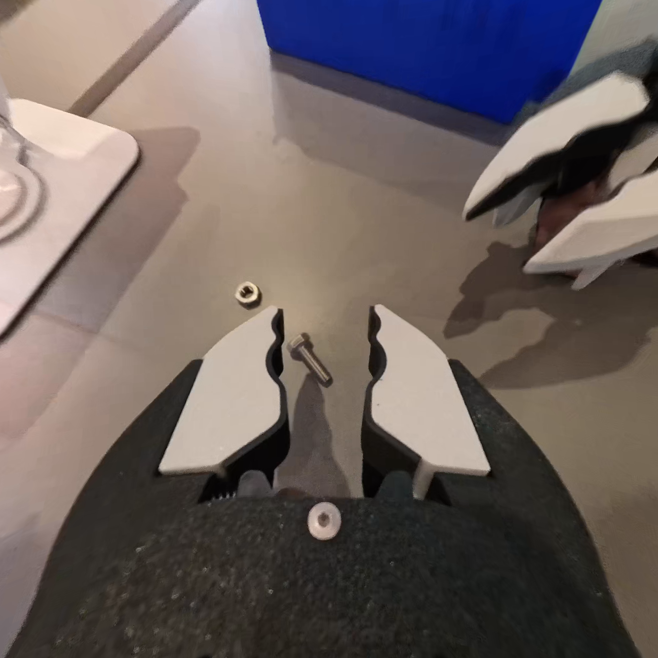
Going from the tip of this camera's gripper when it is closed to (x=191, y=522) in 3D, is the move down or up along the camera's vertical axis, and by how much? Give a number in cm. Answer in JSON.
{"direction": "down", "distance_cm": 4.3}

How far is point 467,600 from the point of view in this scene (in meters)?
0.040

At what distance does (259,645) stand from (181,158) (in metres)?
0.323

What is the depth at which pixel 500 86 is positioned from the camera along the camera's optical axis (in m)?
0.240

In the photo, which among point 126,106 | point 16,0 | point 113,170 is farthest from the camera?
point 16,0

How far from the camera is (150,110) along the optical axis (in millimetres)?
273

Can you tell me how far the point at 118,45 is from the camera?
11.89 inches

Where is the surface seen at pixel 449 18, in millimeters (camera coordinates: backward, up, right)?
(-213, 240, 93)

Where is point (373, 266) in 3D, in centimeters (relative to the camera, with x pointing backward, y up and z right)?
(-22.2, 5.0, 3.6)

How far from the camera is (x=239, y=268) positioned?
0.222 meters

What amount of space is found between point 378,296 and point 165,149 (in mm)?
243

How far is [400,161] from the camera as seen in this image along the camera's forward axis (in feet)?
0.830

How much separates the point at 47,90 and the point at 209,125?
18.0 cm

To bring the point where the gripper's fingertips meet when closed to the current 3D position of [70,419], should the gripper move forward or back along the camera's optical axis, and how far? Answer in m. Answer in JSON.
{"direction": "forward", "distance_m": 0.045}

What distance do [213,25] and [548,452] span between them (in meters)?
0.521

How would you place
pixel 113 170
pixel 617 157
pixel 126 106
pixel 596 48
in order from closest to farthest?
1. pixel 617 157
2. pixel 113 170
3. pixel 126 106
4. pixel 596 48

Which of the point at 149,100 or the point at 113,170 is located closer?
the point at 113,170

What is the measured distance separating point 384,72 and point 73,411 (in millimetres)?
392

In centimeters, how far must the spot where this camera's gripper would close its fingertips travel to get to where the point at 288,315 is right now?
7.3

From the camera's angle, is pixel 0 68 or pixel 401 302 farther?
pixel 0 68

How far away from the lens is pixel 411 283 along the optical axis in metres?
0.217

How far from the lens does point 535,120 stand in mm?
127

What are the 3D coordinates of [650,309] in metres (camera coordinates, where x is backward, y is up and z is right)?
(-0.209, 0.015, 0.244)

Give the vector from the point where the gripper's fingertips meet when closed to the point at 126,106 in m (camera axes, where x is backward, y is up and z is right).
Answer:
(-0.132, 0.212, -0.201)

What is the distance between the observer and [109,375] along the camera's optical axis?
0.648 ft

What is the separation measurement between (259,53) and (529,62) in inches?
10.26
